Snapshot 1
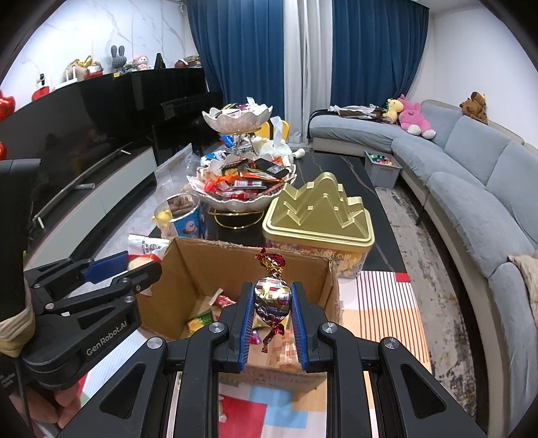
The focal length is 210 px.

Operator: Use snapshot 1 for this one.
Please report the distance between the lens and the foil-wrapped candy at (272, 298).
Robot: 4.2 inches.
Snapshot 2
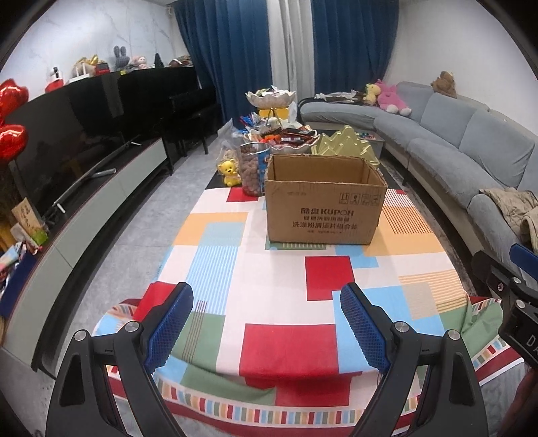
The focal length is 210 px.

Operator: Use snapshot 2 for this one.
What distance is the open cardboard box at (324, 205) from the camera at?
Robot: 14.3 inches.
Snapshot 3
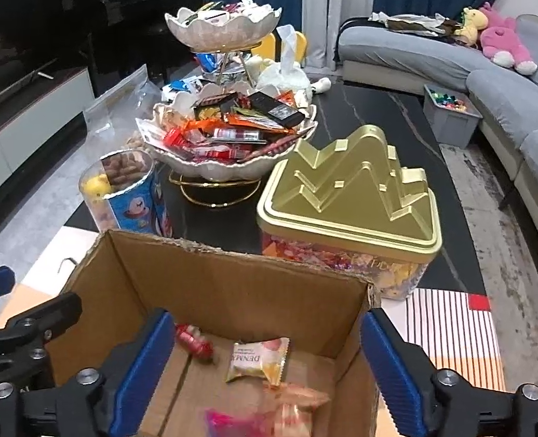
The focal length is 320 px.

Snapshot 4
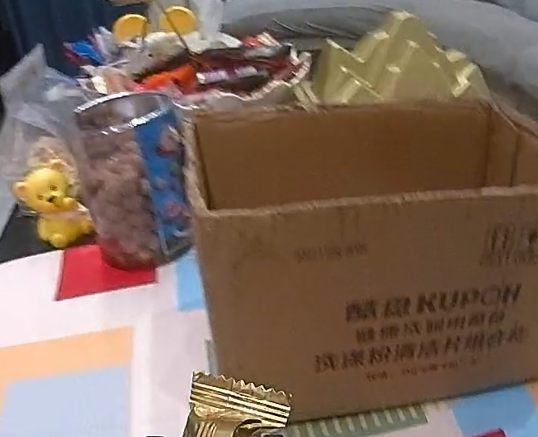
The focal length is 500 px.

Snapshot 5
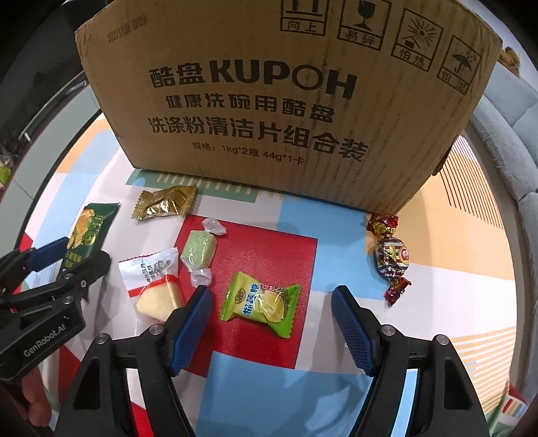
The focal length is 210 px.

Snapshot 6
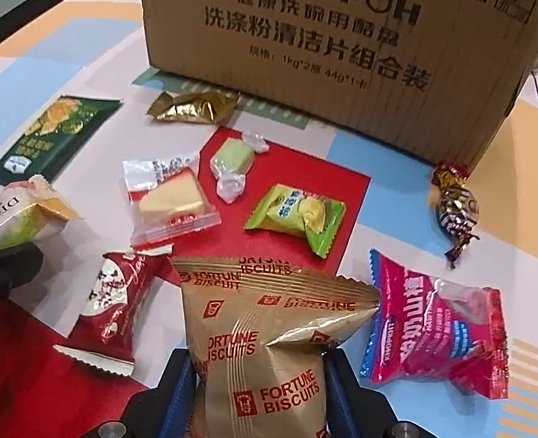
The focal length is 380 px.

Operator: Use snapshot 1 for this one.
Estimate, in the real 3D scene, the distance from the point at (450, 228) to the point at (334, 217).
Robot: 34.0 inches.
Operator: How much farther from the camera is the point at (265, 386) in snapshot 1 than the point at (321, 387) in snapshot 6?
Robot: 5.1 inches.
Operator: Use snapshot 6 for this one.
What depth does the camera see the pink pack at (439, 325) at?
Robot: 5.0 inches.
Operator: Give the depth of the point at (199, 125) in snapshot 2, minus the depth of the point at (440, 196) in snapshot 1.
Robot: 41.9 inches.
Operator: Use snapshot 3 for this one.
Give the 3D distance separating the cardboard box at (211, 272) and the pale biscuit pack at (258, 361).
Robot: 3.9 inches.
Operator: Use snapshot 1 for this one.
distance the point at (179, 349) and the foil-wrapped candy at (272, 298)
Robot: 2.2 inches.
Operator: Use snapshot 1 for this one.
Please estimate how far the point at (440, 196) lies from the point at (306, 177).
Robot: 28.6 inches.
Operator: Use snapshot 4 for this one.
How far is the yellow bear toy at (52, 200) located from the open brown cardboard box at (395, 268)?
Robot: 14.1 inches.
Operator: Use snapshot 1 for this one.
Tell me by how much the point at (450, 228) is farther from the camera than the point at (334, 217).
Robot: 15.7 inches.
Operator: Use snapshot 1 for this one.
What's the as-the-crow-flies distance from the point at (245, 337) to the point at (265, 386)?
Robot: 8.6 inches.
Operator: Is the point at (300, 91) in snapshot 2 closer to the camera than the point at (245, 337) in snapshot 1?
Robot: No.
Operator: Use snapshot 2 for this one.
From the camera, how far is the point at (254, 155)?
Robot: 20.1 inches.
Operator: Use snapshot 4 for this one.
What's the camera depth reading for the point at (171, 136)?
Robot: 15.6 inches.
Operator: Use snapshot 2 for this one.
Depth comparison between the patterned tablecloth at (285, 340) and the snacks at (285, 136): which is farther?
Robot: The snacks.
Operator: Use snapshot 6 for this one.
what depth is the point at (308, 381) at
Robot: 3.5 inches.
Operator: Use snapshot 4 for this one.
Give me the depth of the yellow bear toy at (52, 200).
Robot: 18.0 inches.
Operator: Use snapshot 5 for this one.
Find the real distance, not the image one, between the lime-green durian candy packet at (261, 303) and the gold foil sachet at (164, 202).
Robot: 3.9 inches.
